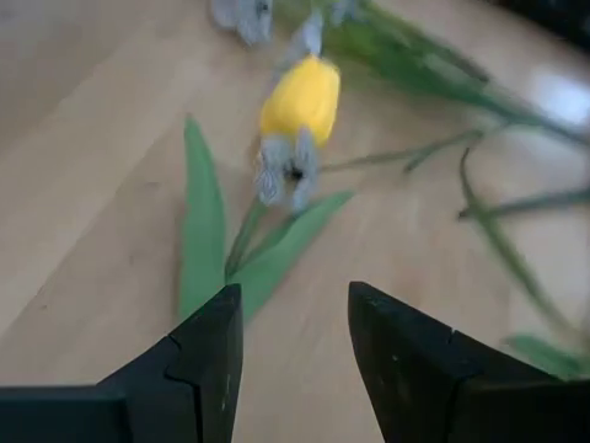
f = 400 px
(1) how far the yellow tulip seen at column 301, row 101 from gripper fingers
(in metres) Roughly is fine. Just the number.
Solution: 0.09
